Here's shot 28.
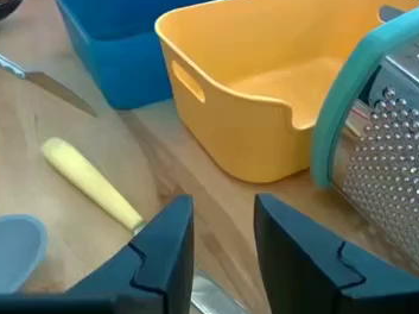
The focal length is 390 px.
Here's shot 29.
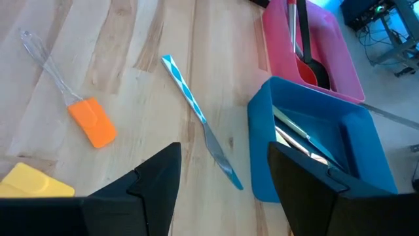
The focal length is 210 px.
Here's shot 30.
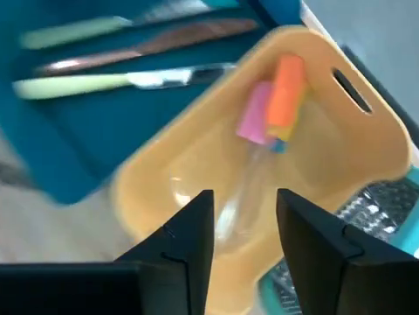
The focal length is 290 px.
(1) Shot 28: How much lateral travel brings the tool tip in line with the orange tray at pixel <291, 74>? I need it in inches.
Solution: 3.1 in right.
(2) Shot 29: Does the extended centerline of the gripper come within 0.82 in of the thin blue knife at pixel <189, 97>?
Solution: No.
